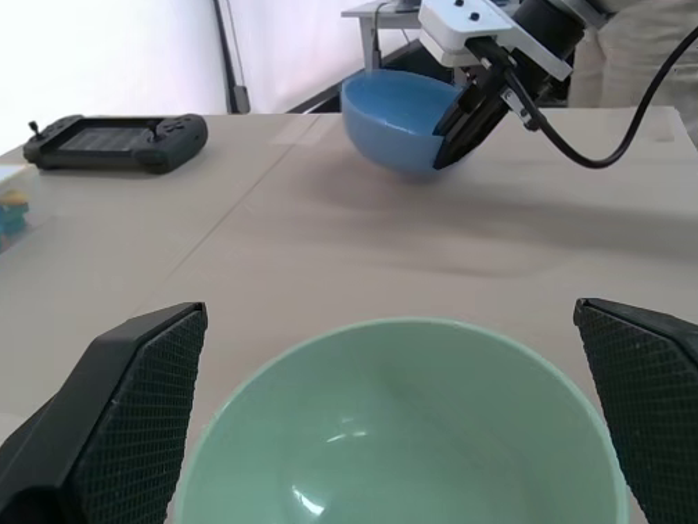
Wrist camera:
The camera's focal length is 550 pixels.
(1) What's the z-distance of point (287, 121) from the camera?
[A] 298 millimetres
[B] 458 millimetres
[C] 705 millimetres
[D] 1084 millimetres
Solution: [C]
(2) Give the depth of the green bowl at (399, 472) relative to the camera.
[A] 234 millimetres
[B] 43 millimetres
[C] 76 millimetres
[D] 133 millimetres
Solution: [A]
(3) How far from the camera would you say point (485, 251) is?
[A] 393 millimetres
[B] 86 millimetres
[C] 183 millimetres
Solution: [A]
